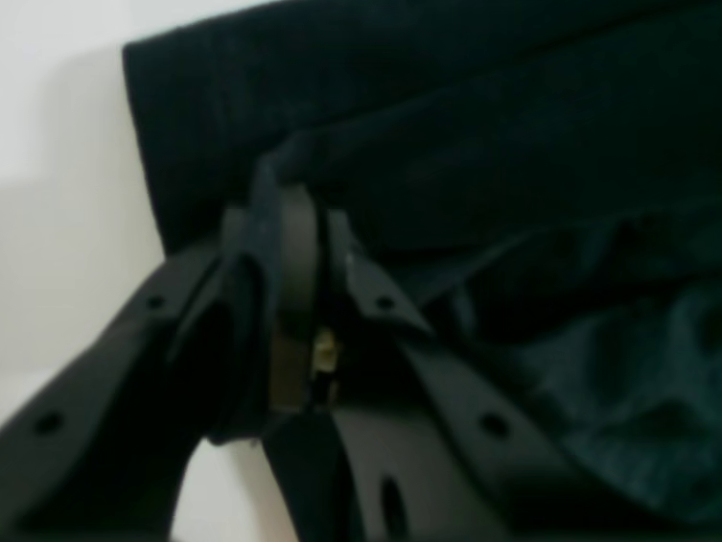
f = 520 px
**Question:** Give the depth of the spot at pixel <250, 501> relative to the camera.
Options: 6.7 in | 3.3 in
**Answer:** 6.7 in

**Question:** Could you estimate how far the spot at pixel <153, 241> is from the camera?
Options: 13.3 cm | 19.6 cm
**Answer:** 13.3 cm

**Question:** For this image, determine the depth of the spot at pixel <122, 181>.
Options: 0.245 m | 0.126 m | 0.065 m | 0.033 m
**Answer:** 0.126 m

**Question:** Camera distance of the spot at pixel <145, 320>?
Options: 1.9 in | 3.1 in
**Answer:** 3.1 in

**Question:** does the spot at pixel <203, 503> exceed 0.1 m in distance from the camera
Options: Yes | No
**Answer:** Yes

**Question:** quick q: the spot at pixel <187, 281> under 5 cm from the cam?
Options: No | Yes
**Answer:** No

